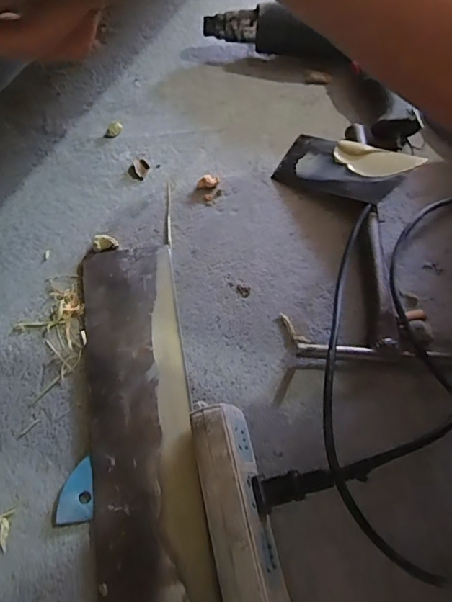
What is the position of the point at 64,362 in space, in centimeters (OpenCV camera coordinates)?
(-15.0, 5.7, 42.6)

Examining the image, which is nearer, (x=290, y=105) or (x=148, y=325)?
(x=148, y=325)

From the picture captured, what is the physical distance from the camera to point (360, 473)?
330 mm

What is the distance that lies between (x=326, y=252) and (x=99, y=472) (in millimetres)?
298

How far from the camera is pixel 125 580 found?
13.87 inches

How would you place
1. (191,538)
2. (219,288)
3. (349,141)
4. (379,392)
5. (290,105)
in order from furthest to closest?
(290,105) > (349,141) > (219,288) > (379,392) > (191,538)

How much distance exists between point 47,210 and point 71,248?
0.06 metres

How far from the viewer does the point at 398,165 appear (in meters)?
0.49

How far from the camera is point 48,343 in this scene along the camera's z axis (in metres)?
0.43

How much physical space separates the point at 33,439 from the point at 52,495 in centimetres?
5.1

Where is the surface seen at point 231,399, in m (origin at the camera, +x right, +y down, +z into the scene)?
(0.005, 0.088, 0.415)

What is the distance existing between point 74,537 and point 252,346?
0.22 metres

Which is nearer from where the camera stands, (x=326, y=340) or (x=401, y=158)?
(x=326, y=340)

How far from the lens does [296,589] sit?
0.35 meters

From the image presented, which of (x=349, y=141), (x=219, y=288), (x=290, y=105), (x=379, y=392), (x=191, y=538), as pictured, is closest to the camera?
(x=191, y=538)

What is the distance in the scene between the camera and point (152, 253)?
473mm

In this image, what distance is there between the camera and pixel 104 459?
0.39 meters

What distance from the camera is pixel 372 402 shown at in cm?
40.6

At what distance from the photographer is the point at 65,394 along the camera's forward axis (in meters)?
0.41

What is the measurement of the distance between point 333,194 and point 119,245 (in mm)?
232

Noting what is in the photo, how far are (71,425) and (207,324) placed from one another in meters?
0.15

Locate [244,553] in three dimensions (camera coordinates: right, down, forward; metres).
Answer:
(0.013, 0.172, 0.317)

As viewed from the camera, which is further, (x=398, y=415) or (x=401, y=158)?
(x=401, y=158)
